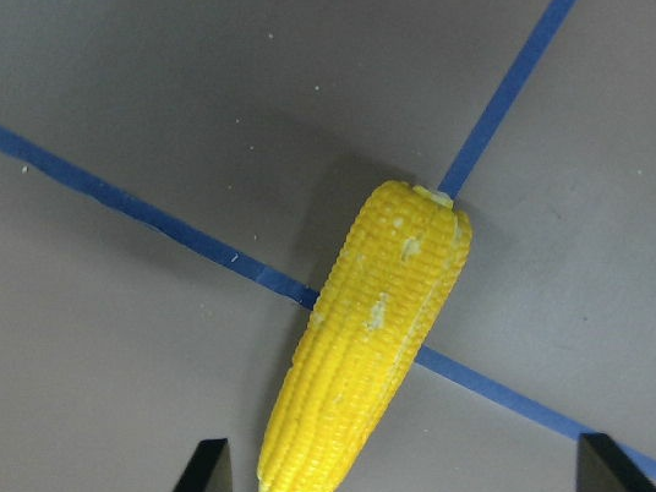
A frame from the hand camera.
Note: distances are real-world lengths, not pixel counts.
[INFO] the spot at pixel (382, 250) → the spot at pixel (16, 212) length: 0.167 metres
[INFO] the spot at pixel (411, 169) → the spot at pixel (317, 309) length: 0.082 metres
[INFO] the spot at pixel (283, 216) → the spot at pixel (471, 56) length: 0.113 metres
